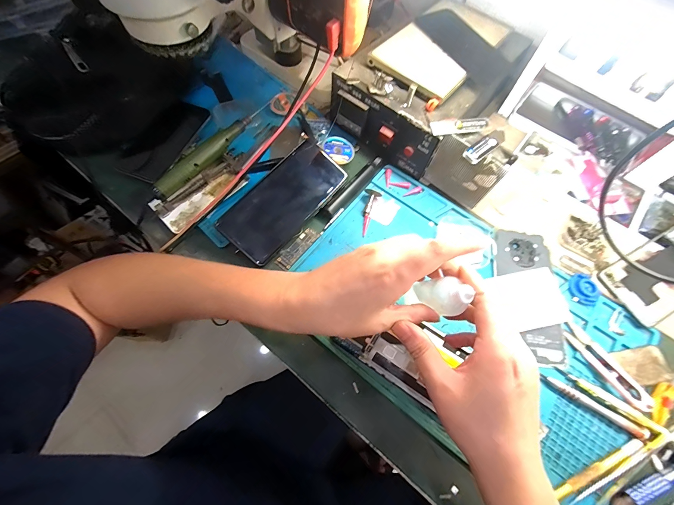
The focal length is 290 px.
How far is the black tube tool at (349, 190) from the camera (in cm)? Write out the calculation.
Edges: (380, 158), (322, 230)
Actual span across the view ≈ 12.3 cm
Apparent span = √((380 - 322)² + (230 - 158)²) = 92 px
Depth = focal length · actual span / apparent span = 290 · 12.3 / 92 = 38.8 cm
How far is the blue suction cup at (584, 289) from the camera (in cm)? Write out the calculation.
Edges: (568, 291), (600, 291)
Actual span across the view ≈ 3.7 cm
Apparent span = 600 - 568 = 32 px
Depth = focal length · actual span / apparent span = 290 · 3.7 / 32 = 33.5 cm
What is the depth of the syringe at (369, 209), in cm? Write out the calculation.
Edges: (371, 189), (364, 237)
Actual span across the view ≈ 6.3 cm
Apparent span = √((371 - 364)² + (237 - 189)²) = 49 px
Depth = focal length · actual span / apparent span = 290 · 6.3 / 49 = 37.3 cm
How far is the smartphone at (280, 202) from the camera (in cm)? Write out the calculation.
Edges: (235, 246), (330, 158)
Actual span across the view ≈ 16.1 cm
Apparent span = √((330 - 235)² + (246 - 158)²) = 129 px
Depth = focal length · actual span / apparent span = 290 · 16.1 / 129 = 36.2 cm
